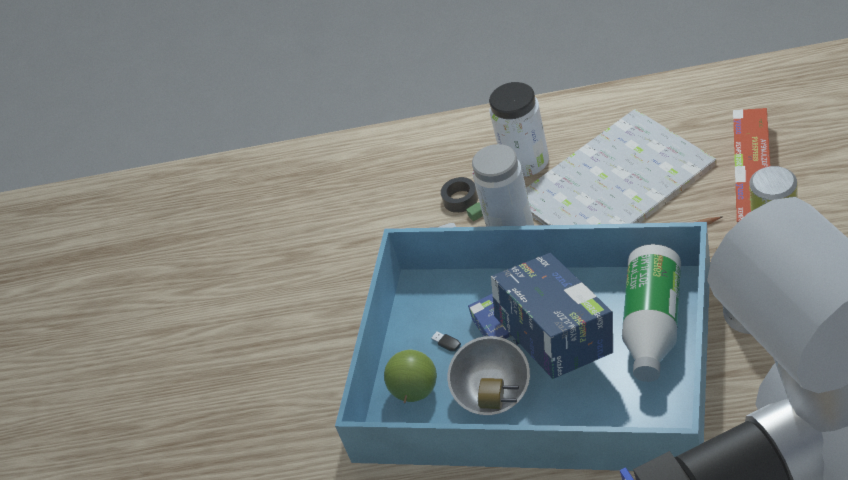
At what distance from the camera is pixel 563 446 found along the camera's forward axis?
4.795 feet

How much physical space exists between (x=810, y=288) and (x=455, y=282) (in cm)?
82.4

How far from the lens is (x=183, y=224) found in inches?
74.79

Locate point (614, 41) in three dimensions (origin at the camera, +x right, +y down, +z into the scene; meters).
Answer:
(0.450, -0.468, 3.174)

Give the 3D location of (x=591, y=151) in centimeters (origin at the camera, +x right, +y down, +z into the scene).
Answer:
(22.5, -11.9, 180.9)

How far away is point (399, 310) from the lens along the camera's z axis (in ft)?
5.579

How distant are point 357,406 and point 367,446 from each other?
5.7cm

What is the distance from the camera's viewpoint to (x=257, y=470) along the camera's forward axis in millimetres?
1583

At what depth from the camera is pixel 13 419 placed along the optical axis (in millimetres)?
1719

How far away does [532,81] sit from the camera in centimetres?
313.9

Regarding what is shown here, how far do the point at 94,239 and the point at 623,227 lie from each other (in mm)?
771

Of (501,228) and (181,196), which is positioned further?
(181,196)

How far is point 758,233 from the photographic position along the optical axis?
0.961 metres

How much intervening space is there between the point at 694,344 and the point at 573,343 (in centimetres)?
16.5

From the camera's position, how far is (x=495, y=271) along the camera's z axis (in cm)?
171.1

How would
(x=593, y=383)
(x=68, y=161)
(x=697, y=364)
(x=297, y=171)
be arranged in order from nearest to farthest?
(x=697, y=364) → (x=593, y=383) → (x=297, y=171) → (x=68, y=161)

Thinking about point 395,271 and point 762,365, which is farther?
point 395,271

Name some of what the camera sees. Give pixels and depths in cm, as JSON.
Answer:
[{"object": "box", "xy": [552, 315], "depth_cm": 150.5}, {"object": "plug", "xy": [493, 393], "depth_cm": 153.9}]
